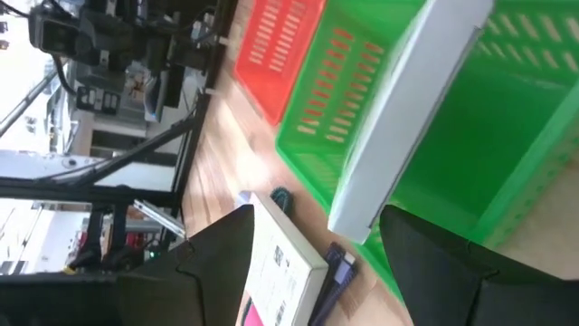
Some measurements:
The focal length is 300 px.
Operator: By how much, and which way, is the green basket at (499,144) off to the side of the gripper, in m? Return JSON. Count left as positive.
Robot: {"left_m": -0.090}
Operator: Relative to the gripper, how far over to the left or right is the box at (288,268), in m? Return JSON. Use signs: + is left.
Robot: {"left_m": 0.013}
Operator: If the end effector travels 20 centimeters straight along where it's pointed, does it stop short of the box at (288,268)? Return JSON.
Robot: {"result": false}
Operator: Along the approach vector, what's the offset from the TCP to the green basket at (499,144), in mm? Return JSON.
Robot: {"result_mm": 40}
